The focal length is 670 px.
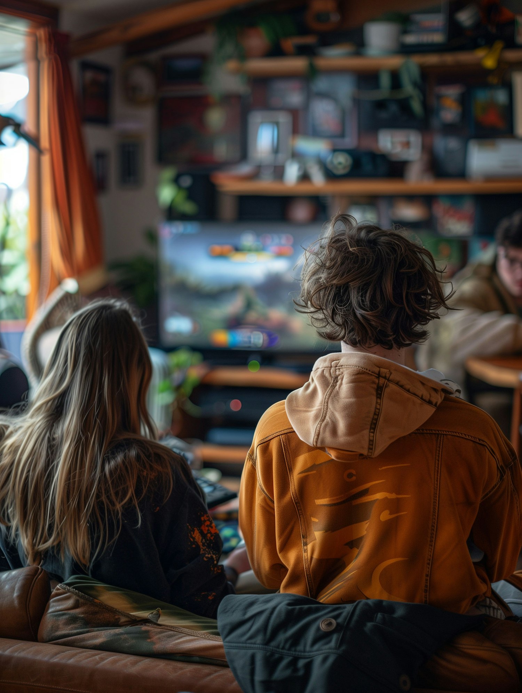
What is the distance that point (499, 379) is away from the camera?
8.70 feet

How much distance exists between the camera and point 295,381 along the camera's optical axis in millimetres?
3629

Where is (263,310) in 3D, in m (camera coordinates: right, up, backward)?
(0.01, 0.20, -3.80)

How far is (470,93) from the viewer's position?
372 cm

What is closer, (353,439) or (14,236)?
(353,439)

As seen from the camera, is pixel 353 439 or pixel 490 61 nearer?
pixel 353 439

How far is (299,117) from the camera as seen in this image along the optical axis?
398 centimetres

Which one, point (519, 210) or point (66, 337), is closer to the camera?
point (66, 337)

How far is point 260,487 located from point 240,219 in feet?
10.0

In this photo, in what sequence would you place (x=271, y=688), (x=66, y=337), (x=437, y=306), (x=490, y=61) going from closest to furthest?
(x=271, y=688)
(x=437, y=306)
(x=66, y=337)
(x=490, y=61)

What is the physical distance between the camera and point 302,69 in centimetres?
382

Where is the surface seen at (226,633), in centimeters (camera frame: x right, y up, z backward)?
(-5, -44, -101)

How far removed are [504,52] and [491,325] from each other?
1.62 metres

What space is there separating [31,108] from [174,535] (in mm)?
2993

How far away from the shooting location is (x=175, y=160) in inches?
163

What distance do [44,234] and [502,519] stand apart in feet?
10.3

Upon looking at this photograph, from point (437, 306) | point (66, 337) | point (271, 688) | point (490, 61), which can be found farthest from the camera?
point (490, 61)

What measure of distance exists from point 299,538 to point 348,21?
3.48 meters

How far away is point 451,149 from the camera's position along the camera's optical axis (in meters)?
3.77

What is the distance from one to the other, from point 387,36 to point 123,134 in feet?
5.54

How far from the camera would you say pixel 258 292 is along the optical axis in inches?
149

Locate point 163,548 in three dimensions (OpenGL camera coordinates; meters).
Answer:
(-0.20, -0.40, -1.33)

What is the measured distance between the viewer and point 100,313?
1.39m
